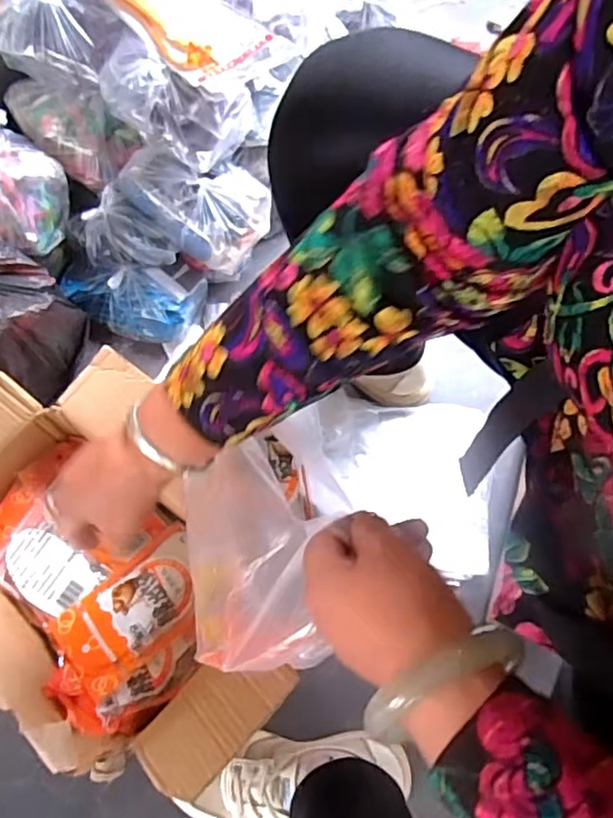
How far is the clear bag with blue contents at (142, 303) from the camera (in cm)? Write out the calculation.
Opposite edges: (60, 292), (207, 290)
True span ~ 19.0 cm
Span in the image = sqrt((207 - 60)**2 + (292 - 290)**2) = 147 px
Focal length ~ 610 px
Depth = focal length * true span / span in the image = 610 * 19.0 / 147 = 78.8 cm
